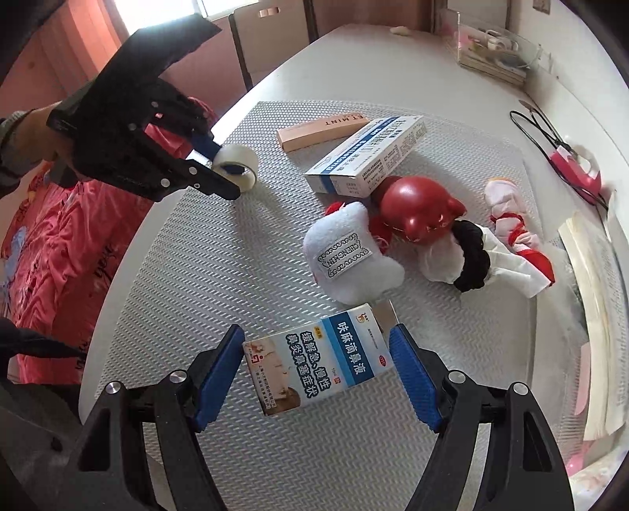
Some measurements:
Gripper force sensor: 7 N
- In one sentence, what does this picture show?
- A gripper with blue pads reaches toward a box on a cluttered white table, while another gripper holds a roll of tape.
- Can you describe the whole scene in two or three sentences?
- A white table with a textured clear mat holds small boxes, a white plush, a shiny red figurine and other soft items. A black gripper with blue pads is at the bottom by one of the boxes, and a second black gripper at the upper left, next to a person's hand, holds a roll of tape. Red patterned fabric is visible beyond the left side of the table.
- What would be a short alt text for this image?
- Two grippers over a cluttered table
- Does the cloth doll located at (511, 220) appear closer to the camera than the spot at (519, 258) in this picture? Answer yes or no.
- no
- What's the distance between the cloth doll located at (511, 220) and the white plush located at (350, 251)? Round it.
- about 13 cm
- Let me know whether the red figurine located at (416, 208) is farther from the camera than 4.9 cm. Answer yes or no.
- yes
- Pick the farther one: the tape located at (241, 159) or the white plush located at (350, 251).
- the tape
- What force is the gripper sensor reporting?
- 7 N
